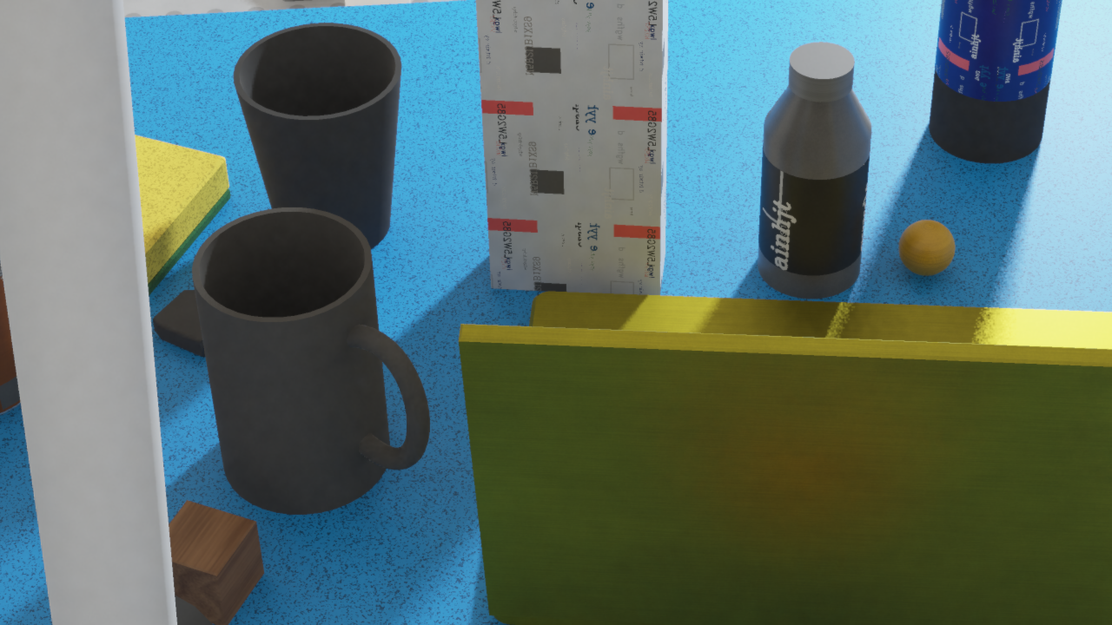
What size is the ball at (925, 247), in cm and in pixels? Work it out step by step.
Real size ≈ 2.7 cm
Opposite edges: (898, 247), (954, 247)
Size in the image = 954 - 898 = 56 px
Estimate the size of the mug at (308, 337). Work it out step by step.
Real size ≈ 13.5 cm
Opposite edges: (287, 207), (337, 507)
Size in the image = √((337 - 287)² + (507 - 207)²) = 304 px
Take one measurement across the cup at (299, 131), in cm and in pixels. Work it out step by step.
Real size ≈ 7.1 cm
Opposite edges: (248, 128), (395, 138)
Size in the image = √((395 - 248)² + (138 - 128)²) = 147 px
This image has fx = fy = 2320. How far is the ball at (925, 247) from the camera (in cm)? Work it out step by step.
Distance from the camera = focal length · real size / size in the image = 2320 · 2.7 / 56 = 111.9 cm
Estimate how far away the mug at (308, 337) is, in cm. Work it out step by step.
Distance from the camera = focal length · real size / size in the image = 2320 · 13.5 / 304 = 103.0 cm
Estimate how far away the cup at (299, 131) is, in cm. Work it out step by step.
Distance from the camera = focal length · real size / size in the image = 2320 · 7.1 / 147 = 112.1 cm
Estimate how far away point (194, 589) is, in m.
0.973
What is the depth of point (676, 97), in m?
1.263
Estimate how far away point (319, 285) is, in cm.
103.8
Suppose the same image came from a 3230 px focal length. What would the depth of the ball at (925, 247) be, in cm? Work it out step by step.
Distance from the camera = focal length · real size / size in the image = 3230 · 2.7 / 56 = 155.7 cm
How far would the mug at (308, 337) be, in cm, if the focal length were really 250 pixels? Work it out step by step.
Distance from the camera = focal length · real size / size in the image = 250 · 13.5 / 304 = 11.1 cm
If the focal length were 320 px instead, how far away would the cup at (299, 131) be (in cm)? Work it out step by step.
Distance from the camera = focal length · real size / size in the image = 320 · 7.1 / 147 = 15.5 cm
